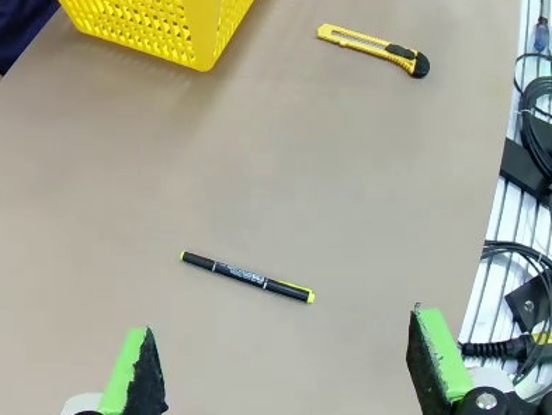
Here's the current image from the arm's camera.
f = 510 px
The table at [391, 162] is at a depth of 21.6 inches.
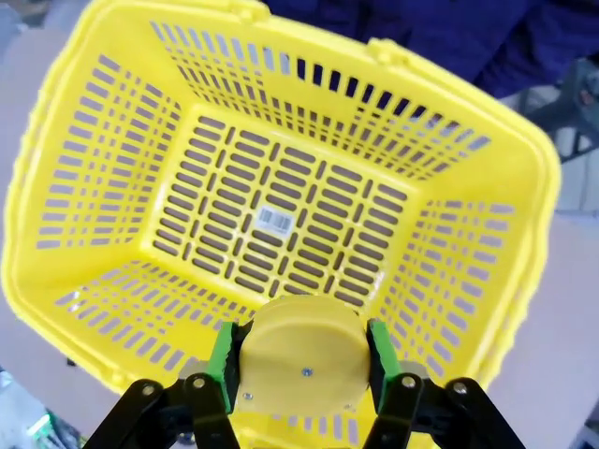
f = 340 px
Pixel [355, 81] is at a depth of 8.5 inches.
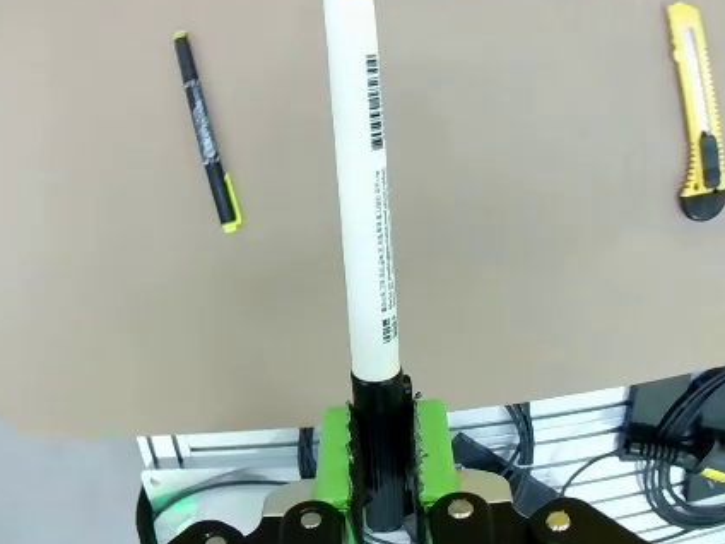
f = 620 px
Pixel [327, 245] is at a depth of 16.0 inches.
